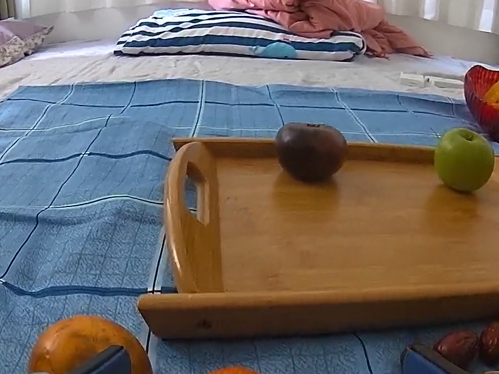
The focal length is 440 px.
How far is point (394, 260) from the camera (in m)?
0.290
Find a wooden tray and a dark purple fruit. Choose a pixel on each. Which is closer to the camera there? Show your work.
Wooden tray: at (391, 249), depth ≈ 30.2 cm
Dark purple fruit: at (311, 151), depth ≈ 36.7 cm
Compare the depths: 30.2 < 36.7
Answer: wooden tray
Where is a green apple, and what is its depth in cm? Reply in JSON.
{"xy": [465, 158], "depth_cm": 37.2}
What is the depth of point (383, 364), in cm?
21.2
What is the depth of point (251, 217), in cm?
32.4
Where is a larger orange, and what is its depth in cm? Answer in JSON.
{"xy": [75, 339], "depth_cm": 15.9}
